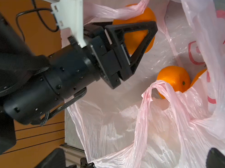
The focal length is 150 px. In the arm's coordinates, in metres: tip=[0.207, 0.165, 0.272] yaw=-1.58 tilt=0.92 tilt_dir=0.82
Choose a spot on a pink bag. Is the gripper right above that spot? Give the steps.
Pink bag: pixel (158, 137)
Spot straight below the gripper: (204, 121)
Error right in the image ≈ -0.068 m
Error up in the image ≈ -0.032 m
Image right, in the arm's axes = (cos(yaw), sin(yaw)) = (cos(-1.58), sin(-1.58)) = (-0.009, -1.000)
Image up, in the arm's axes = (-sin(yaw), cos(yaw)) = (1.000, -0.009)
Move = error right * image right + error up * image up = -0.068 * (-0.009, -1.000) + (-0.032) * (1.000, -0.009) = (-0.031, 0.068) m
Target = tip + move = (0.207, 0.165) + (-0.031, 0.068) = (0.176, 0.233) m
Length of the move = sqrt((-0.031)^2 + 0.068^2) = 0.075 m
Lined up (within 0.02 m)? 0.075 >= 0.02, so no
